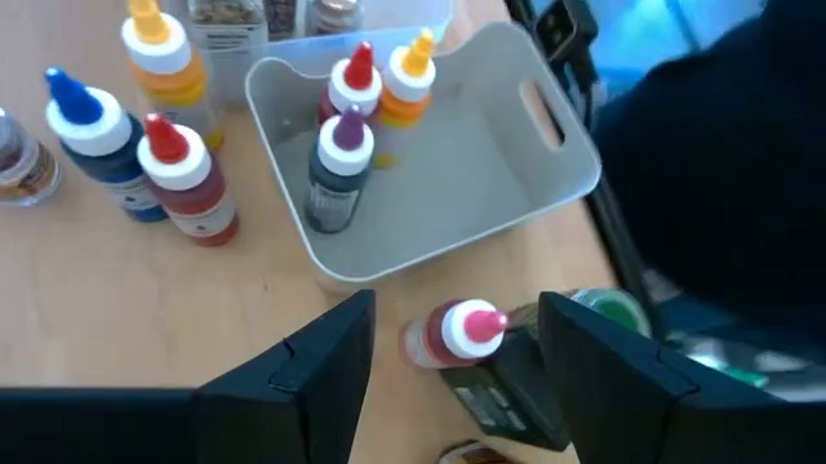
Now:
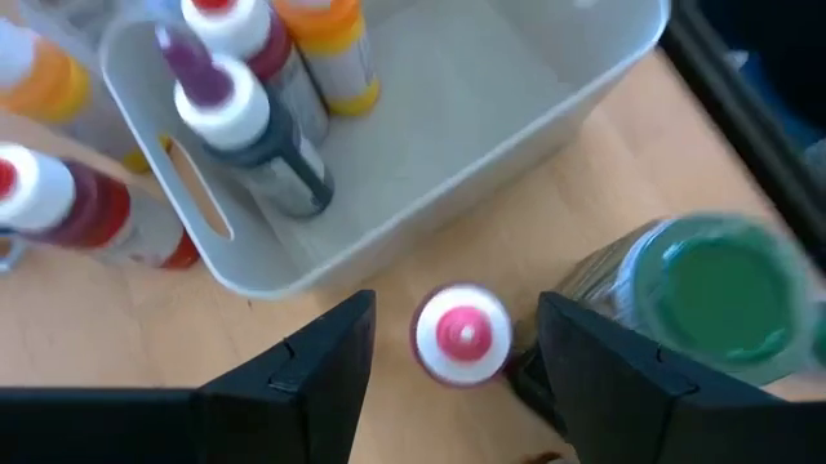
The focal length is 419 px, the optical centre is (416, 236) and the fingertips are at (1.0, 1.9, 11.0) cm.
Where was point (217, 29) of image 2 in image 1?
[354, 97]
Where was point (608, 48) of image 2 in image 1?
[560, 188]
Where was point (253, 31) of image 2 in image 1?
[371, 104]
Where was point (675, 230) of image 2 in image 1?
[595, 293]
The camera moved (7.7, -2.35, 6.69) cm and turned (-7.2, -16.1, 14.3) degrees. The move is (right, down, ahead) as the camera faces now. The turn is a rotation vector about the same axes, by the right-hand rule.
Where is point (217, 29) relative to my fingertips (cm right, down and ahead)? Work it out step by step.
In image 1: (354, 97)
Lens distortion: small
With the camera's turn undone = (354, 97) rotated by (7.2, 16.1, -14.3) degrees = (431, 44)
Parallax in x = 431 - 217 = 214 px
Pixels from centre = 431 - 416 = 15 px
Depth = (focal length × move right - pixels from centre × move ahead) / parallax = (419 × 7.7 - 15 × 6.69) / 214 = (3226.3 - 100.35) / 214 = 3125.95 / 214 = 14.6 cm
Right of the camera = (x - centre x) × depth / focal length = (217 - 416) × 14.6 / 419 = -6.9 cm
Down from the camera = (y - centre y) × depth / focal length = (29 - 236) × 14.6 / 419 = -7.2 cm
Offset = (right, down, depth) - fingertips = (-6.9, -7.2, 14.6) - (1.0, 1.9, 11.0) = (-7.9, -9.1, 3.6) cm
Between the fingers? no
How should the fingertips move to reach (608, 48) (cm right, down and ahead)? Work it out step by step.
In image 1: (560, 188)
Lens distortion: small
With the camera's turn undone = (560, 188) rotated by (7.2, 16.1, -14.3) degrees = (688, 65)
Parallax in x = 688 - 608 = 80 px
Pixels from centre = 688 - 416 = 272 px
Depth = (focal length × move right - pixels from centre × move ahead) / parallax = (419 × 7.7 - 272 × 6.69) / 80 = (3226.3 - 1819.68) / 80 = 1406.62 / 80 = 17.6 cm
Right of the camera = (x - centre x) × depth / focal length = (608 - 416) × 17.6 / 419 = 8.1 cm
Down from the camera = (y - centre y) × depth / focal length = (48 - 236) × 17.6 / 419 = -7.9 cm
Offset = (right, down, depth) - fingertips = (8.1, -7.9, 17.6) - (1.0, 1.9, 11.0) = (7.1, -9.8, 6.6) cm
Between the fingers? no
